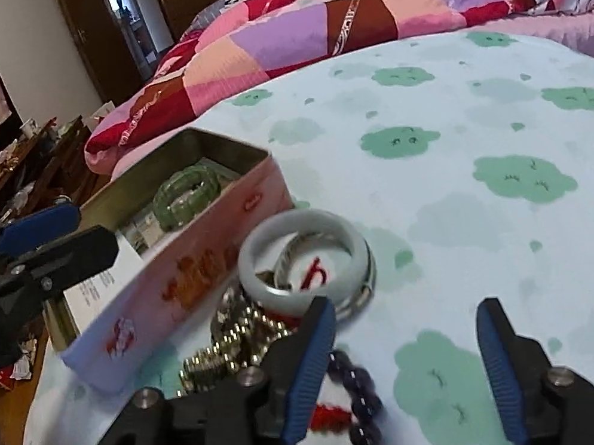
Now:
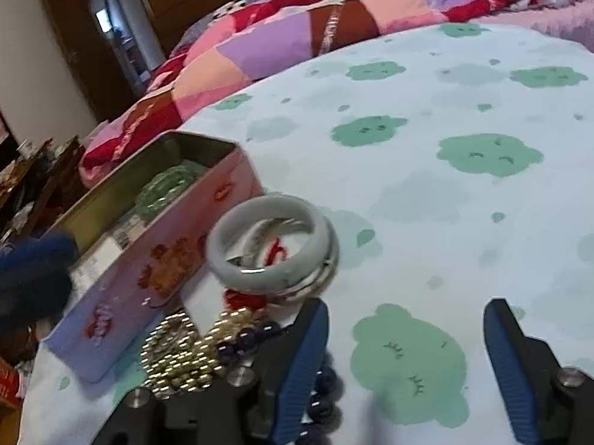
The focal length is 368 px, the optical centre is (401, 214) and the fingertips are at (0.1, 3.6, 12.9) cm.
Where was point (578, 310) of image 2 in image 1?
out of view
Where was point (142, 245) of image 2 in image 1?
[168, 256]
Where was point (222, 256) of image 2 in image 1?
[253, 272]
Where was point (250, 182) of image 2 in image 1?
[280, 192]
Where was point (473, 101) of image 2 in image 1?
[506, 119]
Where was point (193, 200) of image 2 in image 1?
[222, 210]
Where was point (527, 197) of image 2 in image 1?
[563, 227]
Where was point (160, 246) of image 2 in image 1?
[187, 258]
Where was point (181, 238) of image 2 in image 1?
[208, 250]
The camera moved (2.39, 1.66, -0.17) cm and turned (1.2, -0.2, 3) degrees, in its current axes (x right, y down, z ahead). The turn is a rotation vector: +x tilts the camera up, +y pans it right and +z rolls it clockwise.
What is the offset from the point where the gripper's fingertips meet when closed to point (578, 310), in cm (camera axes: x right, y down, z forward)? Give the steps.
In image 1: out of view, so can't triangulate
Estimated depth ≈ 14.4 cm
Right of the camera ≈ 7.8 cm
Down from the camera ≈ 4.2 cm
From the fingertips = (right, down, depth) - fingertips = (7.8, 4.2, 14.4) - (0.1, 3.6, 12.9) = (7.7, 0.6, 1.5) cm
Between the fingers? no
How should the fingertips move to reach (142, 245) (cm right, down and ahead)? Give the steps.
In image 1: (168, 256)
Lens distortion: too large to triangulate
Estimated depth ≈ 17.9 cm
Right of the camera ≈ -15.4 cm
Down from the camera ≈ 1.8 cm
From the fingertips = (right, down, depth) - fingertips = (-15.4, 1.8, 17.9) - (0.1, 3.6, 12.9) = (-15.5, -1.8, 5.0) cm
Between the fingers? no
